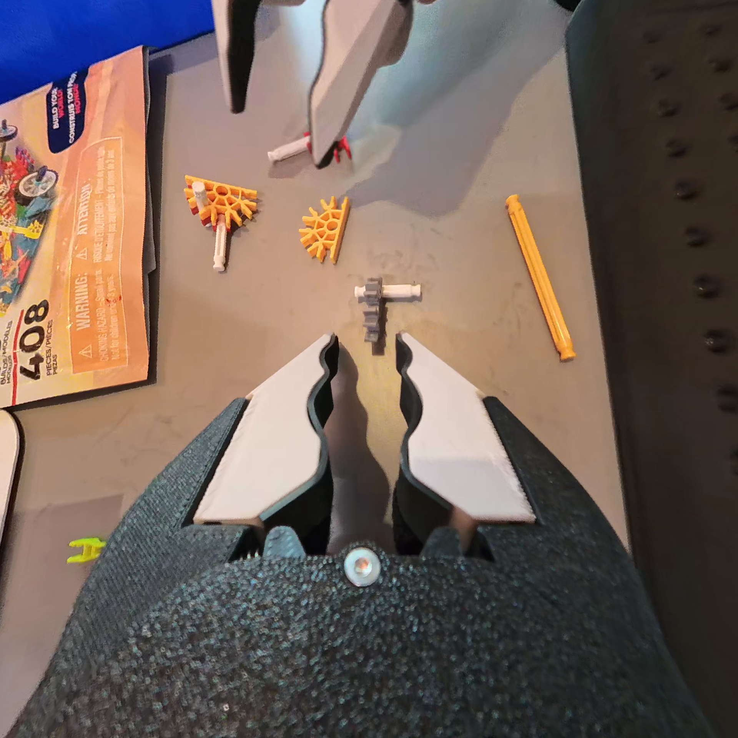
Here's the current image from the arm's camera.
> How far back from the lens is the grey tabletop at (439, 223)? Tell me briefly.
Somewhere near 16.6 cm.
> Could you figure out which of the surface at (726, 316) and the surface at (212, 368) is farther away? Tell me briefly.
Farther: the surface at (212, 368)
> The surface at (528, 220) or the surface at (237, 186): which one is nearer the camera? Tell me briefly.
The surface at (528, 220) is in front.
> Let me know the depth of the surface at (540, 160). Tell me briefly.
About 16.3 cm from the camera.
